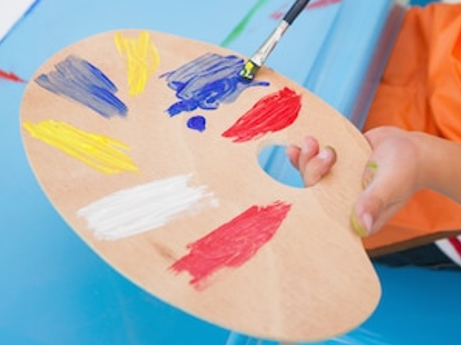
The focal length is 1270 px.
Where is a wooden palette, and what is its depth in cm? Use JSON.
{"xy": [202, 182], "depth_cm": 82.4}
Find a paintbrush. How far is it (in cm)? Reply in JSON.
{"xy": [295, 10], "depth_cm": 94.7}
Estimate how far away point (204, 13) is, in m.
1.034
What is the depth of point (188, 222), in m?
0.800
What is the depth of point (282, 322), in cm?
74.2
